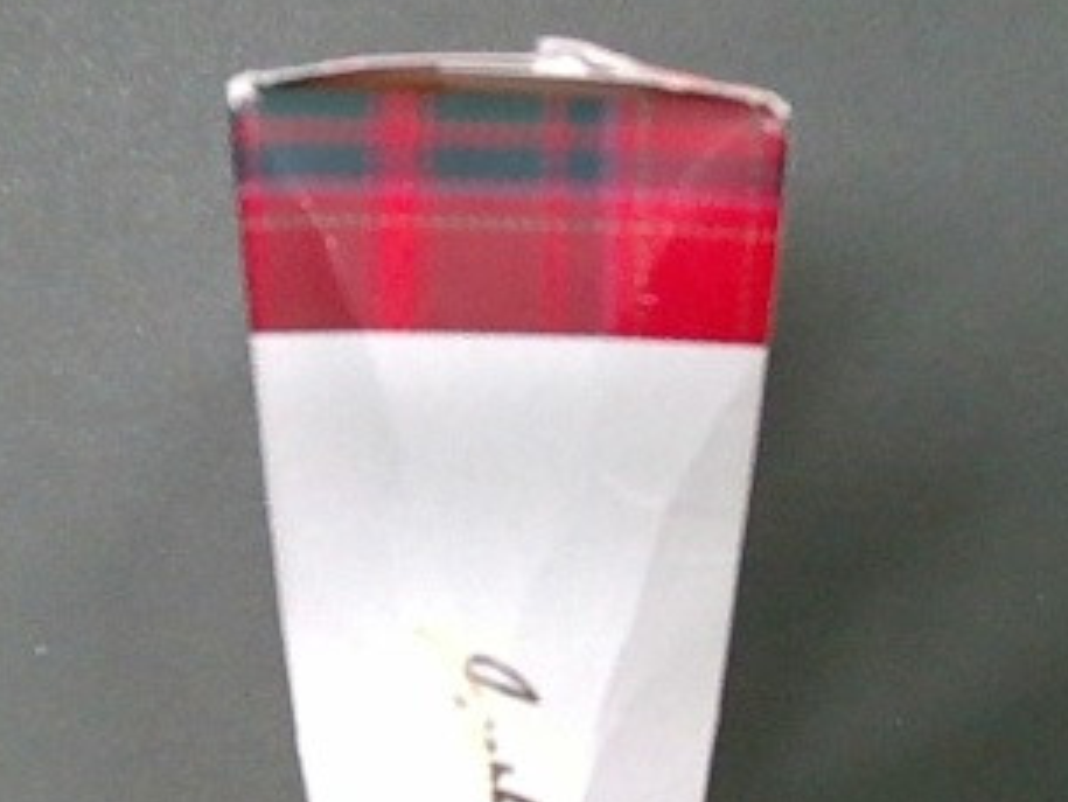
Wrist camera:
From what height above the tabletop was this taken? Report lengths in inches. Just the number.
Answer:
8.0
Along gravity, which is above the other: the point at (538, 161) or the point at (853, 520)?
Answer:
point at (538, 161)
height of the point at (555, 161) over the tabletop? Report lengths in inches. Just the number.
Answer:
4.0
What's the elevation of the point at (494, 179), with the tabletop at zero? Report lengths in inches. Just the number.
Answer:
4.0
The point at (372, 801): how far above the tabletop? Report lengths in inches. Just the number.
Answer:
4.0
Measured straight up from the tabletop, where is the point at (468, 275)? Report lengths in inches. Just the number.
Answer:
4.0
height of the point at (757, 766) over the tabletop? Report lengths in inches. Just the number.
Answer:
0.0
